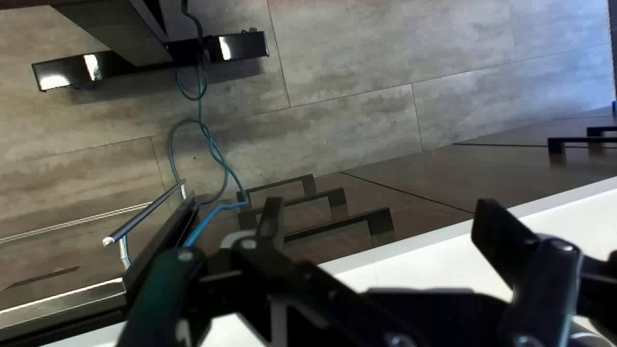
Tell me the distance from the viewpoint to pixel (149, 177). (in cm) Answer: About 113.6 cm
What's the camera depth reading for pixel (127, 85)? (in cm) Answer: About 111.6 cm
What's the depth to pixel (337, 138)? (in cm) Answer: About 123.8 cm
